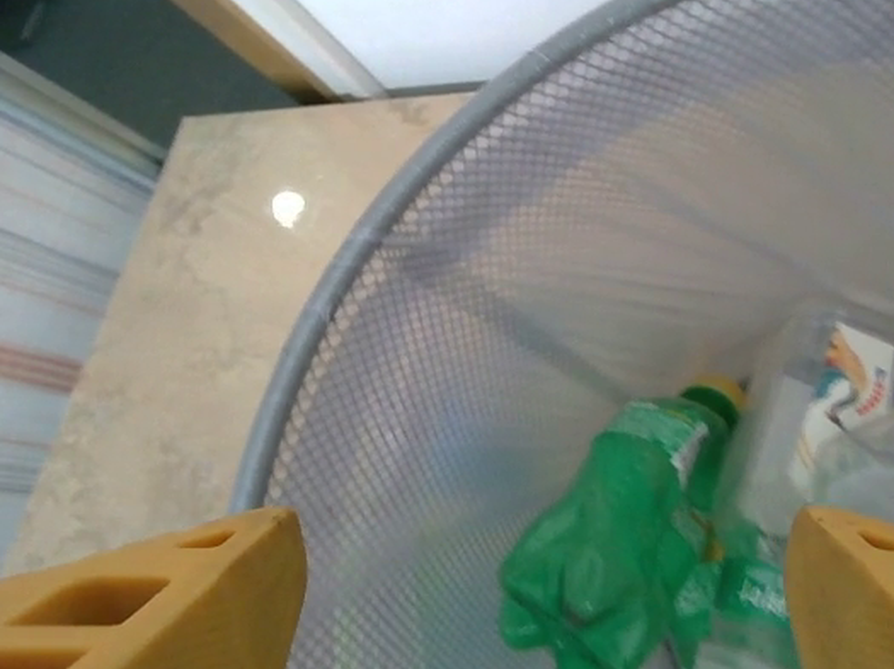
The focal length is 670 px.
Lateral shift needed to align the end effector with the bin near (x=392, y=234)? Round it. 4 centimetres to the left, more or less.
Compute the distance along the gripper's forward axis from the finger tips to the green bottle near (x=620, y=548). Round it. That'd be 9 centimetres.
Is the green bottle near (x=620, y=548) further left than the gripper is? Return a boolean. false
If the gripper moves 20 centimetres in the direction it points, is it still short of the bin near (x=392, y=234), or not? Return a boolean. false
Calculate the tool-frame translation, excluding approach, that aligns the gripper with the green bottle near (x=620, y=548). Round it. Move the gripper 2 centimetres to the right and 10 centimetres down.
